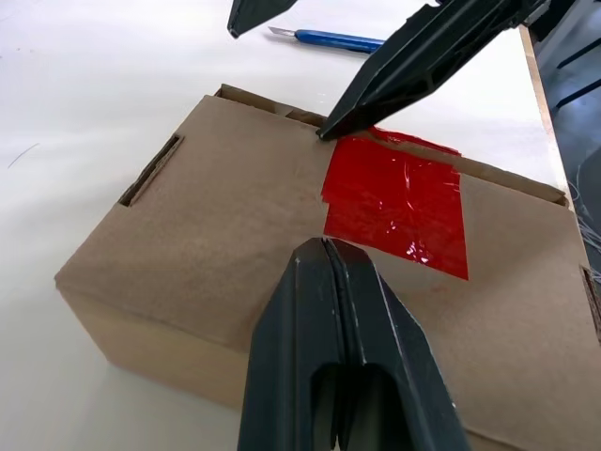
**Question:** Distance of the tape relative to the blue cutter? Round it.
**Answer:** 9 inches

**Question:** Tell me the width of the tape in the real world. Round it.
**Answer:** 2 inches

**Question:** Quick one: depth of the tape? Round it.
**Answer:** 5 inches

